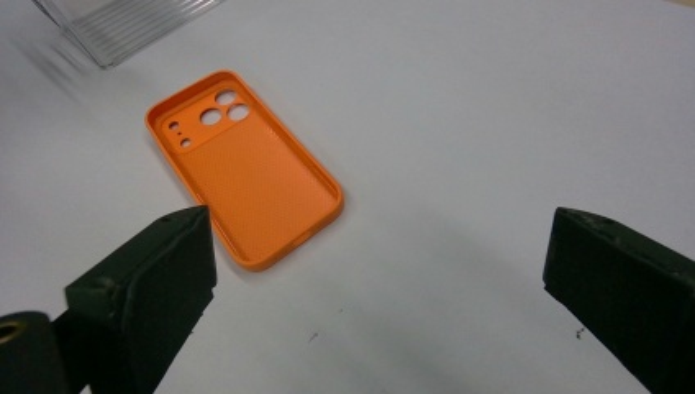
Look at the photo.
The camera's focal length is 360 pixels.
the case near (245, 173) width, estimated: 75 millimetres.
the case near (245, 173) z-depth: 236 millimetres.
